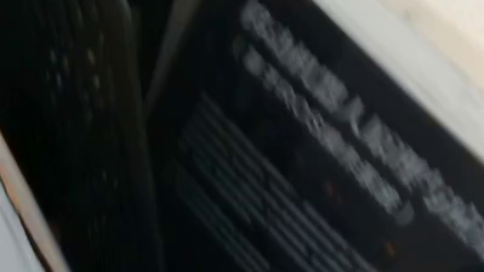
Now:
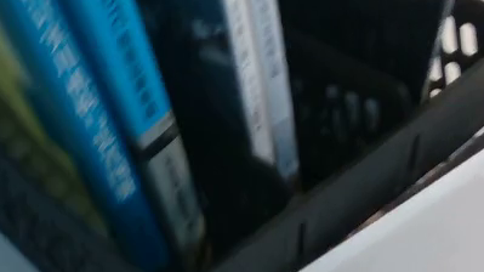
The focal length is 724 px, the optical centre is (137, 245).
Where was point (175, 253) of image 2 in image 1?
out of view
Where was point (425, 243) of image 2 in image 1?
out of view
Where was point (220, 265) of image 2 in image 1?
out of view
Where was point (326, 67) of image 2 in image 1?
out of view
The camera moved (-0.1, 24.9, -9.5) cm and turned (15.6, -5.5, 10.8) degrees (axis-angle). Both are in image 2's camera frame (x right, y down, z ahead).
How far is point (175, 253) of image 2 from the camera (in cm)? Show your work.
Same point in image 1: out of view, so can't triangulate
Estimated depth: about 38.5 cm
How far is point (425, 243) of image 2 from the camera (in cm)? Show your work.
Same point in image 1: out of view, so can't triangulate
Estimated depth: about 35.8 cm
